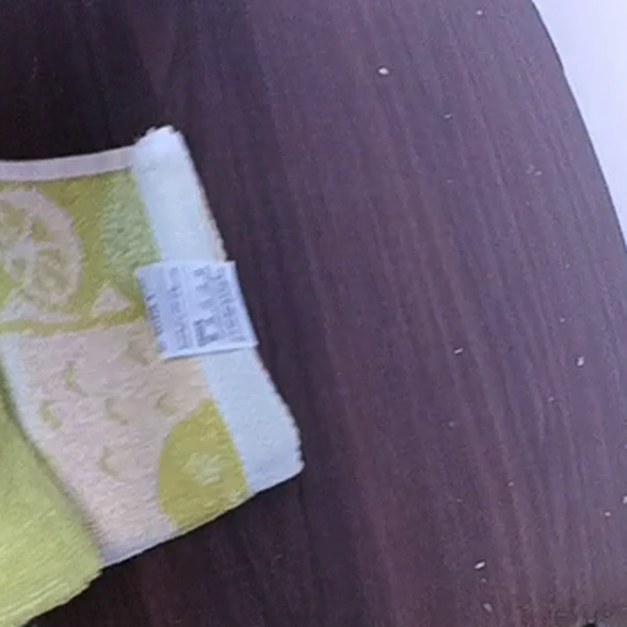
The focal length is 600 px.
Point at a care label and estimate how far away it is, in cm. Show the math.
Position in the image: (194, 302)
Opposite edges: (182, 261), (209, 353)
Apparent size = √((209 - 182)² + (353 - 261)²) = 96 px
Real size ≈ 3.1 cm
Depth = focal length × real size / apparent size = 600 × 3.1 / 96 = 19.4 cm
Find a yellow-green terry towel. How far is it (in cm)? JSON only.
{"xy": [32, 444], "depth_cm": 14.3}
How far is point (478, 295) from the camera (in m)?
0.313
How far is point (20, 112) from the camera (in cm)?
18.2
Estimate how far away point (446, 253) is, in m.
0.304
